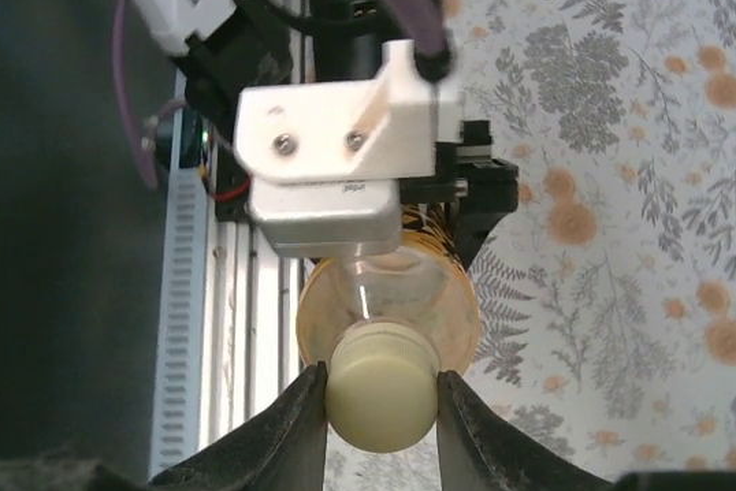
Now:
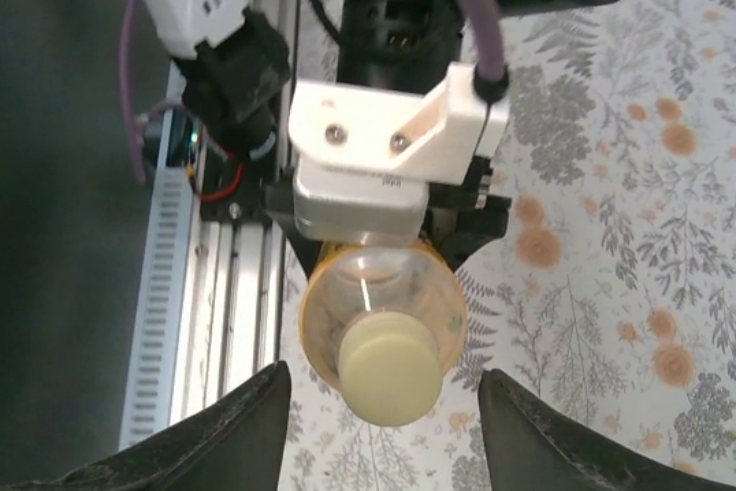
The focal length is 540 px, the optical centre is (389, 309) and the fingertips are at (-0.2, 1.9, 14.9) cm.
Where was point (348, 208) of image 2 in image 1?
[309, 225]
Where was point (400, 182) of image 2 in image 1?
[363, 185]
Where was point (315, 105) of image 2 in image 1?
[262, 116]
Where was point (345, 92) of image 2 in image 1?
[294, 93]
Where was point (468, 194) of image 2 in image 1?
[445, 185]
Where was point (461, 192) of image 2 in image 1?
[436, 183]
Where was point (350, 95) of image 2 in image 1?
[300, 95]
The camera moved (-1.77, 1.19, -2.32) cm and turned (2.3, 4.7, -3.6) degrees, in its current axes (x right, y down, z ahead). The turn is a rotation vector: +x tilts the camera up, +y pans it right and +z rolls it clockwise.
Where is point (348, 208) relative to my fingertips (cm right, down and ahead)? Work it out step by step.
Same point in image 1: (309, 225)
Lens distortion: small
Without the rotation = (309, 225) rotated by (-2.3, -4.7, 3.6) degrees = (269, 240)
Shift in x = 269 - 348 = -79 px
Pixels from centre = 269 - 389 = -120 px
Depth = (focal length * move right - pixels from centre * move ahead) / shift = (540 * (-1.77) - (-120) * (-2.32)) / (-79) = (-955.8 - 278.4) / (-79) = -1234.2 / (-79) = 15.6 cm
Right of the camera = (x - centre x) * depth / focal length = (348 - 389) * 15.6 / 540 = -1.2 cm
Down from the camera = (y - centre y) * depth / focal length = (208 - 309) * 15.6 / 540 = -2.9 cm
From the fingertips = (right, down, depth) - fingertips = (-1.2, -2.9, 15.6) - (-0.2, 1.9, 14.9) = (-1.0, -4.8, 0.7) cm
Between the fingers? no
